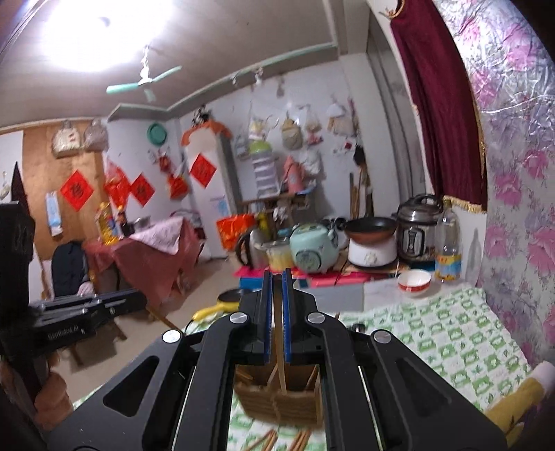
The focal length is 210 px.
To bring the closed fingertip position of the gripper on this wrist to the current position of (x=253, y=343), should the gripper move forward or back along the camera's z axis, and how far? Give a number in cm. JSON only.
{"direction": "back", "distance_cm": 6.1}

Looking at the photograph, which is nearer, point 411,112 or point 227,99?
point 411,112

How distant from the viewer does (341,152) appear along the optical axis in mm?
2236

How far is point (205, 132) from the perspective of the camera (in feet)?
7.682

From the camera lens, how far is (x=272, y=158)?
7.213 ft

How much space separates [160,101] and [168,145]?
2.668 feet

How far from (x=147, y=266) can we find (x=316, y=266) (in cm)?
134.2

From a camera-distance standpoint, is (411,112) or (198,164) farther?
(198,164)

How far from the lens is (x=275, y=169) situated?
2.229 m

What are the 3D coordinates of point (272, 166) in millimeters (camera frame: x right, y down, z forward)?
(-55, -579, 2198)

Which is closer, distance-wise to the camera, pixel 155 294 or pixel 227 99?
pixel 155 294

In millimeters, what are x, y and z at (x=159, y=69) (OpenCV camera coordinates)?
(-1130, -1451, 1418)

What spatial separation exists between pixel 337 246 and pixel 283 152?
5.773 feet

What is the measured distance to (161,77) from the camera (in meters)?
1.025

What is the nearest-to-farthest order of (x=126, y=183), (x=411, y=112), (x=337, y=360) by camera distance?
1. (x=337, y=360)
2. (x=411, y=112)
3. (x=126, y=183)

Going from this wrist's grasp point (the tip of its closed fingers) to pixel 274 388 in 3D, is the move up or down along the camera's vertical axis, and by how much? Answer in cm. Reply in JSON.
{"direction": "down", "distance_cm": 20.6}

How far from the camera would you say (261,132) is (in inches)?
96.83

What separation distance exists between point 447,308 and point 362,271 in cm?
45.0

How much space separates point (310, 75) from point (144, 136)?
2.344 m

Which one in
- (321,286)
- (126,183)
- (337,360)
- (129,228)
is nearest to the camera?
(337,360)

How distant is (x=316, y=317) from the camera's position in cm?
7.8

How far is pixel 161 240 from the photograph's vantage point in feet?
5.303

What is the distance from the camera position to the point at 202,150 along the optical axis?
2.420 m

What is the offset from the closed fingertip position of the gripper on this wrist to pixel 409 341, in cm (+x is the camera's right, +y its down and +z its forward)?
(31.4, 25.1, 25.1)

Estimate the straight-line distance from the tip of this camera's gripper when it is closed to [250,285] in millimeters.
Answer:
1019

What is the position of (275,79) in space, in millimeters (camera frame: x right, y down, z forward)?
(-26, -1755, 2220)

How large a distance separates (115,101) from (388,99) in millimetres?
2977
